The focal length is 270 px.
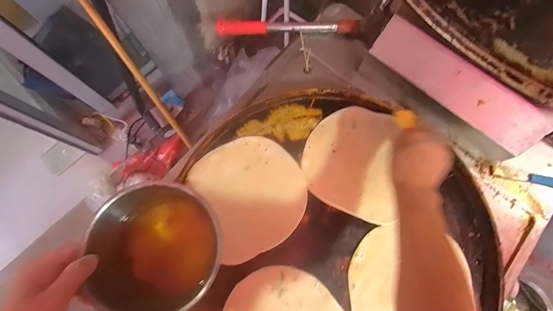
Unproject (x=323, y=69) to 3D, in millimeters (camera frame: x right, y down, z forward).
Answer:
(107, -198, 630)

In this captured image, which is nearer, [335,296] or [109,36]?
[335,296]

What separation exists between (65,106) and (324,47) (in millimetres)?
1117

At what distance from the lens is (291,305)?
46.5 centimetres

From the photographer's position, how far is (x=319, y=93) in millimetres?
540

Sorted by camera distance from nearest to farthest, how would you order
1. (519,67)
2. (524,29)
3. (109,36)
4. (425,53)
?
(524,29)
(519,67)
(425,53)
(109,36)

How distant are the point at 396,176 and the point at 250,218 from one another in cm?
25.9

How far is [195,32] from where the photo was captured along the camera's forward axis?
1037mm

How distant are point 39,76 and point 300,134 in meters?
1.09

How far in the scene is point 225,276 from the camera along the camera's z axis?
0.47 meters

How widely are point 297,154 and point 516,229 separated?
1.497 ft

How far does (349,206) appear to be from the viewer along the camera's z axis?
1.672ft

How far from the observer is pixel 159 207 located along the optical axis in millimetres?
415

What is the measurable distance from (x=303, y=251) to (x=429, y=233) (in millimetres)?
230

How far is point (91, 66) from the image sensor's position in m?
1.23

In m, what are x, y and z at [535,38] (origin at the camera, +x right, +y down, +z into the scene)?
(0.315, -0.142, 0.334)

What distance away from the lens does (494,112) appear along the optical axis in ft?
1.59

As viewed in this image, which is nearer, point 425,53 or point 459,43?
point 459,43

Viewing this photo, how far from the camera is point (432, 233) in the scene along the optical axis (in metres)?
0.32

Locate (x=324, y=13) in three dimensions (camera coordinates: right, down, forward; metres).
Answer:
(0.115, -0.337, 0.651)

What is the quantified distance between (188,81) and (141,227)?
92.0 centimetres

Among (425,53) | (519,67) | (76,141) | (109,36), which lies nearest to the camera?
(519,67)

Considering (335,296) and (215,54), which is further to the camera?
(215,54)
